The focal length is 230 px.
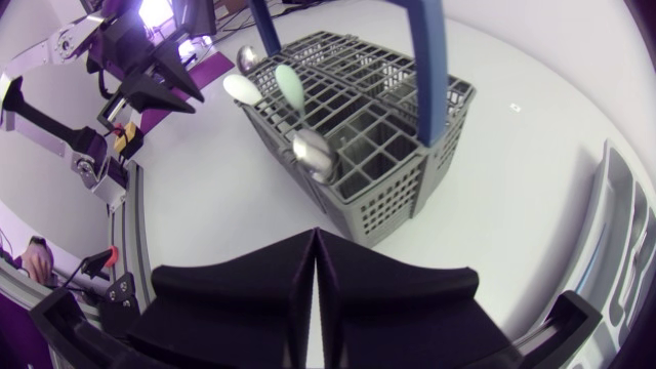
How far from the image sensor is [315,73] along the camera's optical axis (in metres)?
0.20

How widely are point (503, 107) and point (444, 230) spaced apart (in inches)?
9.42

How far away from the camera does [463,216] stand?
0.690 feet

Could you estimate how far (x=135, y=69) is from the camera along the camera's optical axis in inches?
7.12

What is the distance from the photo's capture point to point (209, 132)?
1.350ft

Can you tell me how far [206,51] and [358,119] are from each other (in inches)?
35.07

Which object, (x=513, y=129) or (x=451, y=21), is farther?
(x=451, y=21)

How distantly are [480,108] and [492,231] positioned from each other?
195 millimetres

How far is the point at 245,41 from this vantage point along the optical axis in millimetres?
688

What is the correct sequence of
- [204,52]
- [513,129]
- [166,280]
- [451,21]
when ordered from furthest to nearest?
[204,52] > [451,21] > [513,129] > [166,280]

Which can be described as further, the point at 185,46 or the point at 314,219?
the point at 185,46

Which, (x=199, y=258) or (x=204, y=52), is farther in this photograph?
(x=204, y=52)

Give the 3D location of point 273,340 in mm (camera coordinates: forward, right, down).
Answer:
(32, -8, 28)

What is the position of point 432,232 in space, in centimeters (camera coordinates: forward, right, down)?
(21.3, 11.6, 6.1)

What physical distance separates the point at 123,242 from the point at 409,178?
40.6cm

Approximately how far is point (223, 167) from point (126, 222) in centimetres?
20.6

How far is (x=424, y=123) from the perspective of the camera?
123 millimetres

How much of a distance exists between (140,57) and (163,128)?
371 mm

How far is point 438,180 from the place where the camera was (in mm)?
214

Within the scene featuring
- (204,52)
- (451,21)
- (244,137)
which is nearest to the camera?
(244,137)

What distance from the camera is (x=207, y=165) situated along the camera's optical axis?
1.173 ft

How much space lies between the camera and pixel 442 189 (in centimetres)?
23.5

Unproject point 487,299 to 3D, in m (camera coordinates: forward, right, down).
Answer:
(0.155, 0.163, 0.122)
